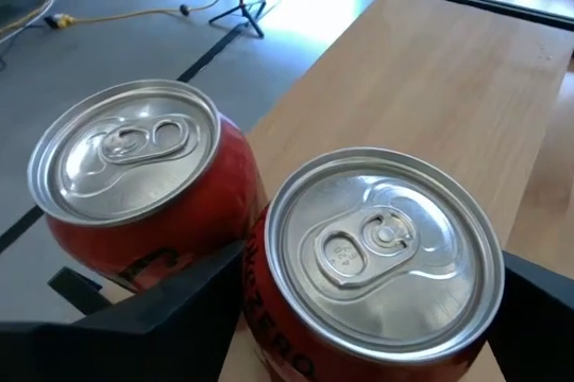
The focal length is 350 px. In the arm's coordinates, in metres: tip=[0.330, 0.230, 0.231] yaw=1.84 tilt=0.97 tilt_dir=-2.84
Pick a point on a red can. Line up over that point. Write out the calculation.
Red can: at (385, 264)
Spot straight below the gripper: (350, 254)
Offset right in the picture ≈ 0.006 m
Offset up in the picture ≈ -0.015 m
Picture right, in the arm's axes = (cos(yaw), sin(yaw)) = (cos(1.84), sin(1.84)) = (-0.266, 0.964)
Picture up, in the arm's axes = (-sin(yaw), cos(yaw)) = (-0.964, -0.266)
Move = offset right × picture right + offset up × picture up = 0.006 × (-0.266, 0.964) + (-0.015) × (-0.964, -0.266) = (0.013, 0.010) m
Goal = tip + move = (0.330, 0.230) + (0.013, 0.010) = (0.343, 0.240) m
Length of the move = √(0.013² + 0.010²) = 0.016 m
Lined up to begin with (within 0.02 m)? 0.016 < 0.02, so yes
